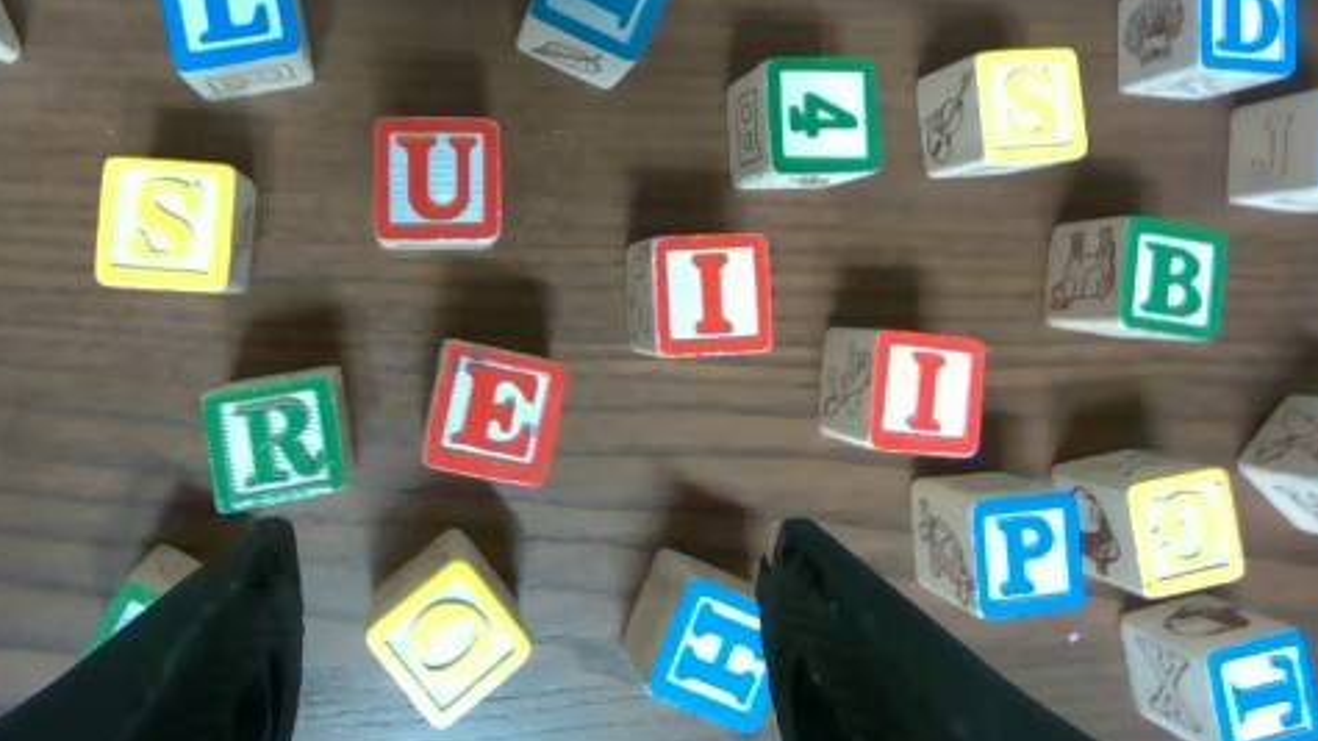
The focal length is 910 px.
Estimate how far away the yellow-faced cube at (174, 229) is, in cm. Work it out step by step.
Real size ≈ 3.0 cm
Edges: (170, 288), (180, 161)
Size in the image = √((180 − 170)² + (288 − 161)²) = 127 px
Depth = focal length × real size ÷ size in the image = 910 × 3.0 ÷ 127 = 21.5 cm
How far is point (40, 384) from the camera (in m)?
0.231
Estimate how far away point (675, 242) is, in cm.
22.3
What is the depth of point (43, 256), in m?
0.233
